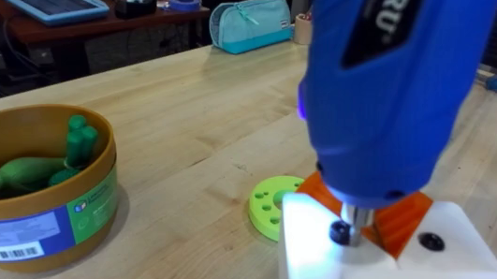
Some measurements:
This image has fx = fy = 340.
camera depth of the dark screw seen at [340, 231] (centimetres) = 11.9
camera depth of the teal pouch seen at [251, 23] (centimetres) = 75.2
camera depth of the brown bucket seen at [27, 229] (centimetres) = 25.6
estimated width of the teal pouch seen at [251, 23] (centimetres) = 10.2
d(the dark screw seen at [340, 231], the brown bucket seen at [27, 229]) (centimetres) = 25.0
